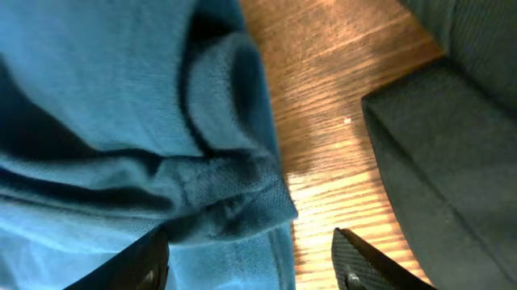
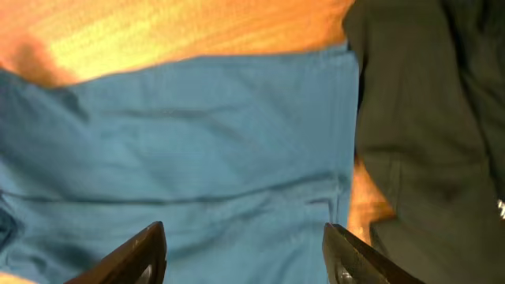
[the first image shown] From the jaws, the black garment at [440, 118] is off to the right as seen in the photo.
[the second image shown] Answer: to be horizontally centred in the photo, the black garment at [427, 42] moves left.
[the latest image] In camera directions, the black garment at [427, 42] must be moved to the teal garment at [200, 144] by 8.3 in left, 3.5 in down and 3.7 in forward.
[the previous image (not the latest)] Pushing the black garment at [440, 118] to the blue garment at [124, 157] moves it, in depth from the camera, farther
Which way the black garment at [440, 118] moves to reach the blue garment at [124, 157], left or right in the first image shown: left.
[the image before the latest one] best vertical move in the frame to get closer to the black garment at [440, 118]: up
